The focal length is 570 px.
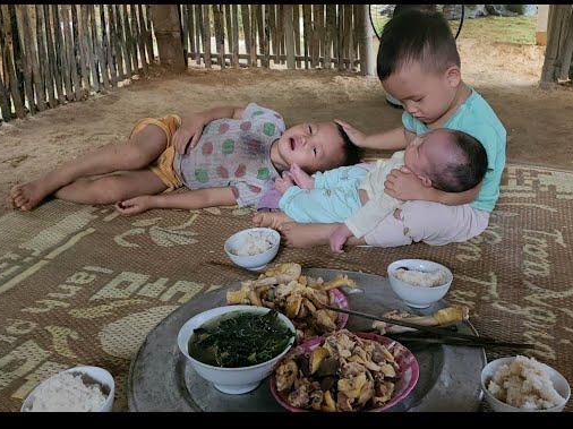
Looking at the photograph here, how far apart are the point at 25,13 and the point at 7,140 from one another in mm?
1212

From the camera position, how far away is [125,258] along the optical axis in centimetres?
269

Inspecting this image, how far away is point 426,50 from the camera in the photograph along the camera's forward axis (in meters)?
2.43

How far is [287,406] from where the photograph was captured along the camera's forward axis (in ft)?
4.76

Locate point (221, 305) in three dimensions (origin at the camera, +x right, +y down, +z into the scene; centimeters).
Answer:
(-22, 31, 196)

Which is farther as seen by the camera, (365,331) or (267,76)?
(267,76)

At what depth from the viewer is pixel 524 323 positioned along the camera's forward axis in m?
2.16

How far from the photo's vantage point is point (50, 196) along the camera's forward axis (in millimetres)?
3257

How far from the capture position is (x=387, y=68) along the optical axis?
8.13 ft

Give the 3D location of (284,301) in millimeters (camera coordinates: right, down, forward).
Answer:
(-5, 284, 1873)

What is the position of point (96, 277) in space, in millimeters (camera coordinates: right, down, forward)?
(-833, 278, 2531)

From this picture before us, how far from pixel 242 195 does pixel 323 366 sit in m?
1.82

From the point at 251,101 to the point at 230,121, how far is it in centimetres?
252

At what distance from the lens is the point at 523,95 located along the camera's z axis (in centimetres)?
573

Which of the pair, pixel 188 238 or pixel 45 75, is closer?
pixel 188 238

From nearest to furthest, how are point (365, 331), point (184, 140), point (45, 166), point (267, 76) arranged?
point (365, 331), point (184, 140), point (45, 166), point (267, 76)

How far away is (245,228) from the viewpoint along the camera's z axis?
118 inches

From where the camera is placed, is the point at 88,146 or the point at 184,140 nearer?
the point at 184,140

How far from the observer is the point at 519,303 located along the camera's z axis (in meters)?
2.28

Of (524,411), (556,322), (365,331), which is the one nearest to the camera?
(524,411)

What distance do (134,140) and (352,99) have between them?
10.1 feet

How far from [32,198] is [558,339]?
2.66m

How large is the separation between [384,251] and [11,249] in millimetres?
1773
